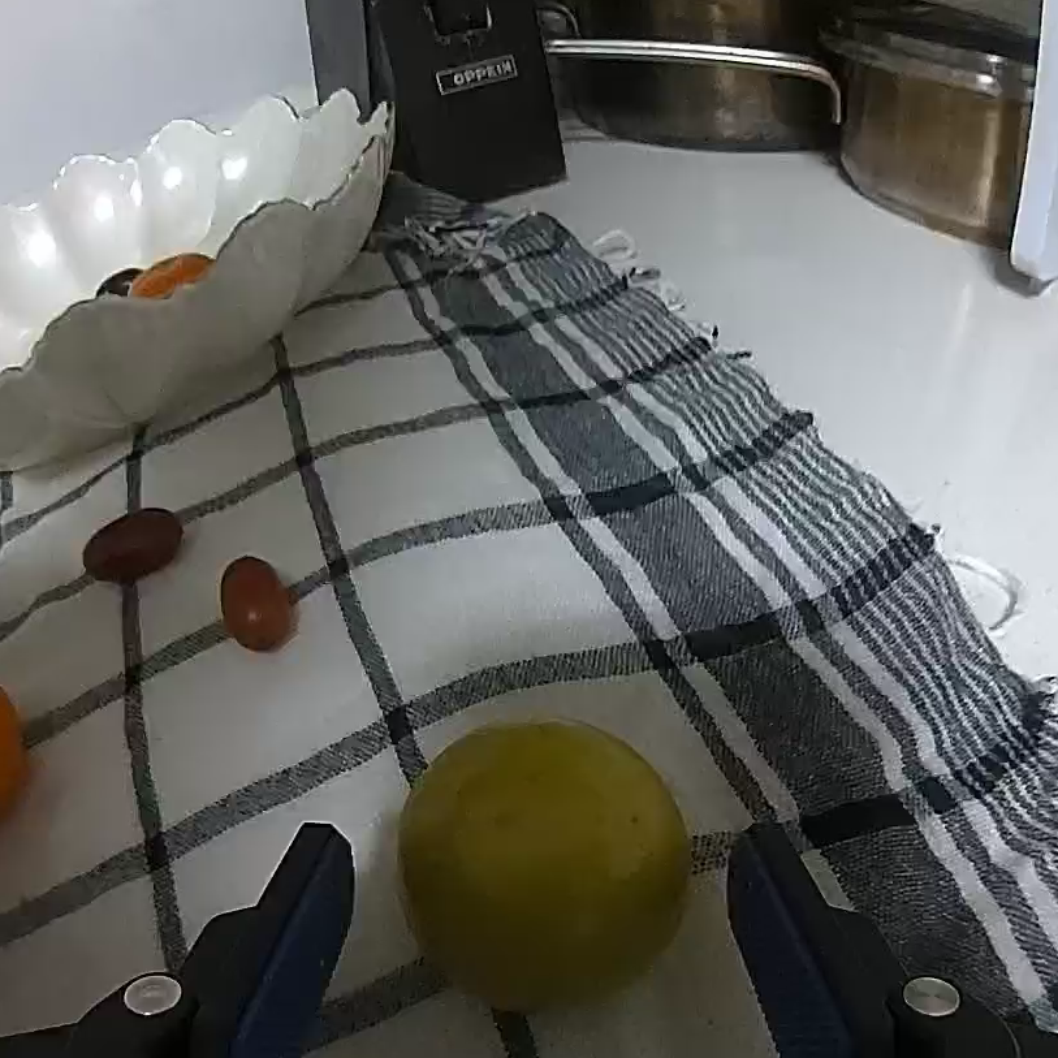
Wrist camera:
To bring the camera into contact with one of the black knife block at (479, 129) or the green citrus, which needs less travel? the green citrus
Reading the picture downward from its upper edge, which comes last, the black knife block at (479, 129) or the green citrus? the green citrus
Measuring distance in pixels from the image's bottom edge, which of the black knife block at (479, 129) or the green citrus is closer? the green citrus
